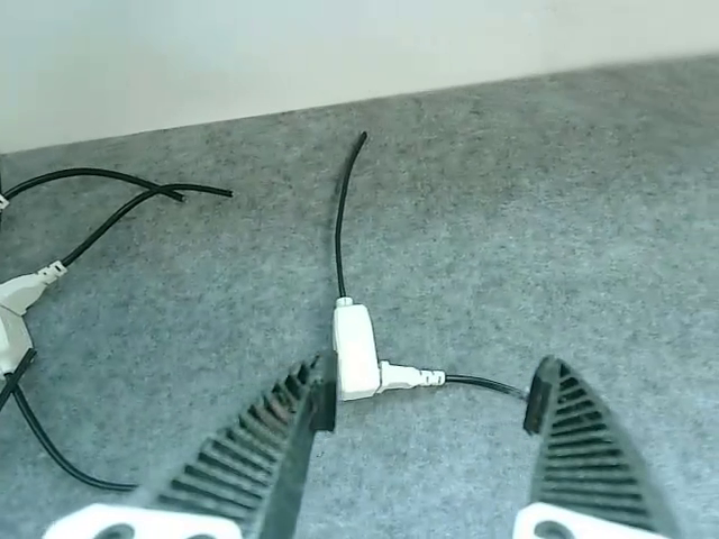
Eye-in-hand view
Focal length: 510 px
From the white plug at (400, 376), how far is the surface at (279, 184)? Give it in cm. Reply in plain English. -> About 15.8 centimetres, straight-line.
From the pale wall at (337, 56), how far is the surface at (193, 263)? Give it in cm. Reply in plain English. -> About 16.8 centimetres, straight-line.
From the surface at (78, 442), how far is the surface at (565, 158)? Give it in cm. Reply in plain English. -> About 35.5 centimetres, straight-line.
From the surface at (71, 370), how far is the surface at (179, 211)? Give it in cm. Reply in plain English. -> About 11.9 centimetres, straight-line.
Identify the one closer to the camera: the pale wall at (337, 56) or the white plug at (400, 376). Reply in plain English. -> Pretty sure it's the white plug.
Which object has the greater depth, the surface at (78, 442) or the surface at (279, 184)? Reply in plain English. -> The surface at (279, 184) sits farther back.
